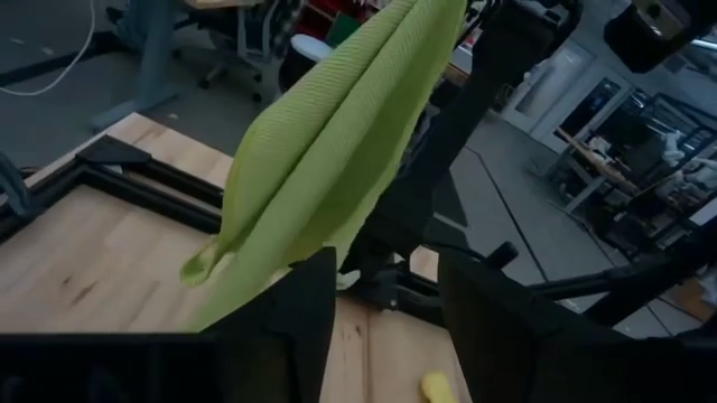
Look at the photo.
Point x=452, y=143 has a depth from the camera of 43 cm.
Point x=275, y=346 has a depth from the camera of 5 cm.
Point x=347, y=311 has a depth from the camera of 49 cm.
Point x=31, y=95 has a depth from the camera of 167 cm.
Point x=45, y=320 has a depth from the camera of 30 cm.
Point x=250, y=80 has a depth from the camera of 296 cm.
